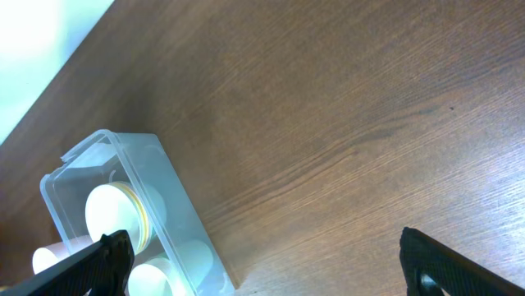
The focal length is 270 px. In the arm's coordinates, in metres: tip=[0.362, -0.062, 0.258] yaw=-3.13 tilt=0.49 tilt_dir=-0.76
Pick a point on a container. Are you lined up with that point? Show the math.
Container: pixel (134, 155)
Where the gripper would land: (335, 156)
Gap right in the picture ≈ -0.266 m
Gap up in the picture ≈ -0.005 m
Picture right, in the arm's axes = (cos(yaw), sin(yaw)) = (cos(-3.13), sin(-3.13)) = (-1.000, -0.012)
Picture up, in the arm's axes = (-sin(yaw), cos(yaw)) = (0.012, -1.000)
Move = gap right · picture right + gap up · picture up = -0.266 · (-1.000, -0.012) + (-0.005) · (0.012, -1.000) = (0.266, 0.008) m
New position = tip + move = (0.362, -0.062) + (0.266, 0.008) = (0.628, -0.054) m
Distance to move = √(0.266² + 0.008²) = 0.266 m
Lined up (within 0.02 m)? 0.266 ≥ 0.02, so no
